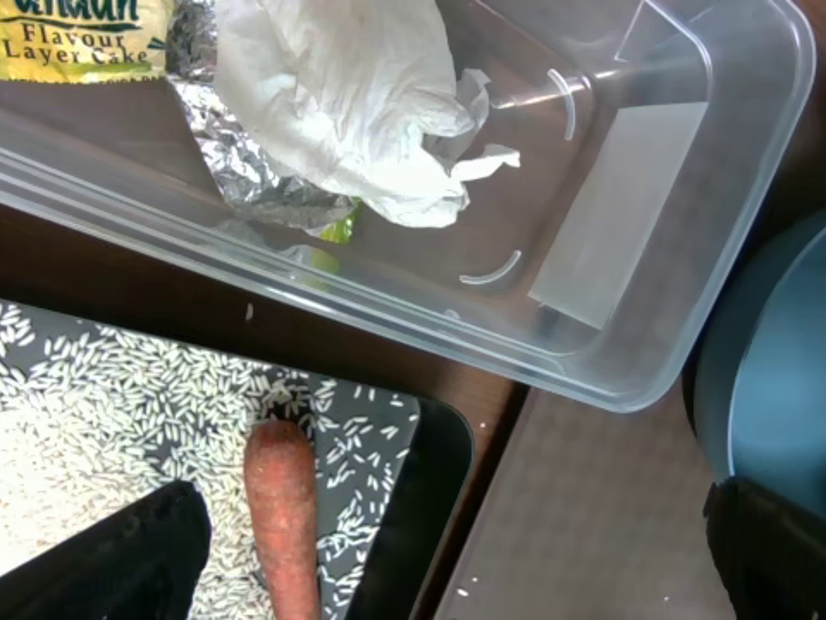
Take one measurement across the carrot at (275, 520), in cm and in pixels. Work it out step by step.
True span ≈ 2.4 cm
Edge pixels: (252, 522), (314, 519)
Apparent span = √((314 - 252)² + (522 - 519)²) = 62 px
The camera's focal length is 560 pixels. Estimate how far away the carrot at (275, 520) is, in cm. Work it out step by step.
Distance from the camera = focal length × true span / apparent span = 560 × 2.4 / 62 = 21.7 cm
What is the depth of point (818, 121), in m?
0.301
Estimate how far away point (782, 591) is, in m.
0.071
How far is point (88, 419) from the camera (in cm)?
20.8
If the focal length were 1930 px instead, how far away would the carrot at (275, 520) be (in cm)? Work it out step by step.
Distance from the camera = focal length × true span / apparent span = 1930 × 2.4 / 62 = 74.7 cm
